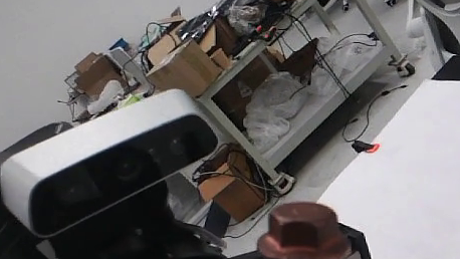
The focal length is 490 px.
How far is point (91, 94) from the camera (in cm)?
286.8
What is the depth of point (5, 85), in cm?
277.1
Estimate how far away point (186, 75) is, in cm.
202.2
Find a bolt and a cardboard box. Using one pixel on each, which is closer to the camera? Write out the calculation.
Bolt: pixel (305, 241), depth ≈ 9.3 cm
Cardboard box: pixel (187, 70), depth ≈ 200.2 cm
Compare the depths: 9.3 < 200.2
Closer to the camera: bolt
